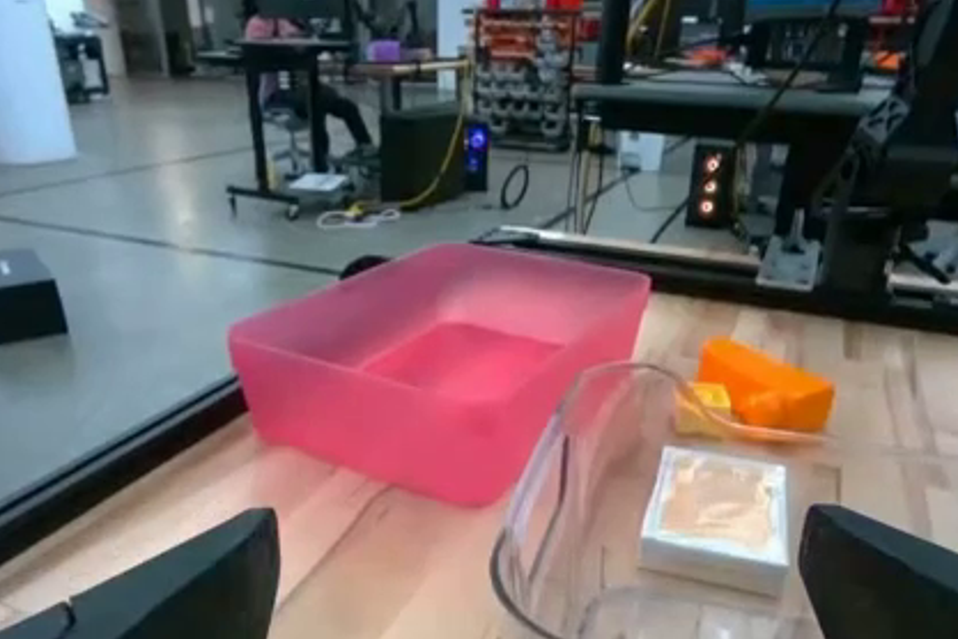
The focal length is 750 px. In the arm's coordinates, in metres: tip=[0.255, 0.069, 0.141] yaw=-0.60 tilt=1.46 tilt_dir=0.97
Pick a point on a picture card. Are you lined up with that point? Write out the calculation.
Picture card: at (722, 513)
Spot straight below the gripper: below the image
Gap right in the image ≈ 0.106 m
Gap up in the image ≈ 0.211 m
Image right, in the arm's axes = (cos(yaw), sin(yaw)) = (cos(-0.60), sin(-0.60)) = (0.825, -0.565)
Image up, in the arm's axes = (-sin(yaw), cos(yaw)) = (0.565, 0.825)
Move = gap right × image right + gap up × image up = 0.106 × (0.825, -0.565) + 0.211 × (0.565, 0.825) = (0.207, 0.114) m
Target = tip + move = (0.255, 0.069) + (0.207, 0.114) = (0.462, 0.183) m
Length of the move = √(0.207² + 0.114²) = 0.236 m
Lined up (within 0.02 m)? 0.236 ≥ 0.02, so no
